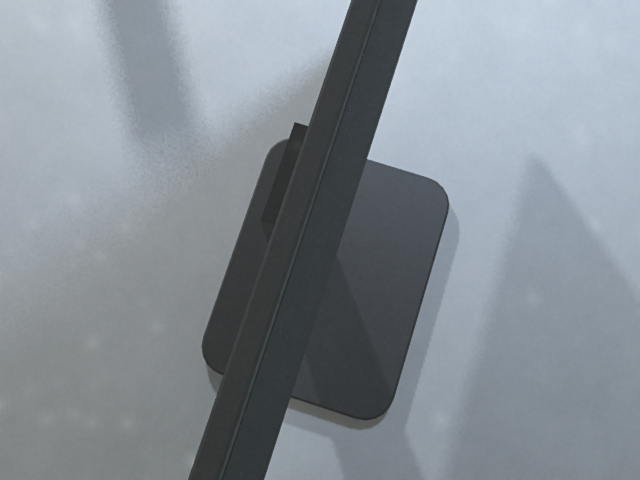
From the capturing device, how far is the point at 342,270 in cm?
63.6

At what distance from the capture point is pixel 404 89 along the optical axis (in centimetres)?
68.1

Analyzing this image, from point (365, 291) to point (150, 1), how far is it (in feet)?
1.129

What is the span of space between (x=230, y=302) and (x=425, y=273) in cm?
17.0

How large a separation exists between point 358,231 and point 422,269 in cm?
6.5

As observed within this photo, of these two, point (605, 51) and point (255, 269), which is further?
point (605, 51)

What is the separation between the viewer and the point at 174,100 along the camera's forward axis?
2.225 ft

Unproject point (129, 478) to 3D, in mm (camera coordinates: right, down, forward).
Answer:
(-158, 198, 610)

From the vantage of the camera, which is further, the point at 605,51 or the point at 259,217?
the point at 605,51

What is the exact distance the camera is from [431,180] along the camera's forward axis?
2.142 feet

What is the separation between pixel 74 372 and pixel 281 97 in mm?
305

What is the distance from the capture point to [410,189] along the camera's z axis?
0.651 m

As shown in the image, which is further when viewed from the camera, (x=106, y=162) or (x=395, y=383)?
(x=106, y=162)

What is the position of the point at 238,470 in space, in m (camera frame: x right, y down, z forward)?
(-0.028, 0.080, 0.254)

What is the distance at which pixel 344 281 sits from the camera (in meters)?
0.634

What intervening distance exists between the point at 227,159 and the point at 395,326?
0.213 meters

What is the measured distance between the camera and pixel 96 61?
68.6 cm

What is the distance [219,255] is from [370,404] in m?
0.184

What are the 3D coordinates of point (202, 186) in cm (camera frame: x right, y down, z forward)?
(-10.6, -4.8, 66.1)

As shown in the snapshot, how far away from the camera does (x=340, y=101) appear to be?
0.221m

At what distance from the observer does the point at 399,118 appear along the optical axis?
675mm
